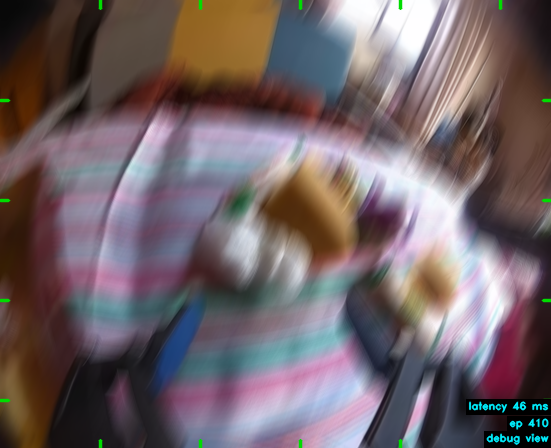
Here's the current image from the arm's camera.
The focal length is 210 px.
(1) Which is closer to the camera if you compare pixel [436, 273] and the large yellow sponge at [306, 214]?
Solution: the large yellow sponge at [306, 214]
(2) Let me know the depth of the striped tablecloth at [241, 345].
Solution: approximately 12.7 centimetres
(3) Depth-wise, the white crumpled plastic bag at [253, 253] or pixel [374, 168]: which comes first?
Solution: the white crumpled plastic bag at [253, 253]
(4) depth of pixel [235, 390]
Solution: approximately 10.7 centimetres
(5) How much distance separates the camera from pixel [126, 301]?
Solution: approximately 12.5 centimetres
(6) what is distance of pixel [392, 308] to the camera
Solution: approximately 17.2 centimetres
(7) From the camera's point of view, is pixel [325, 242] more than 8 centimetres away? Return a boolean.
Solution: true
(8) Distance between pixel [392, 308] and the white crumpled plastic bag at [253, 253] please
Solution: approximately 14.4 centimetres
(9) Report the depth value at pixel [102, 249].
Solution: approximately 13.4 centimetres
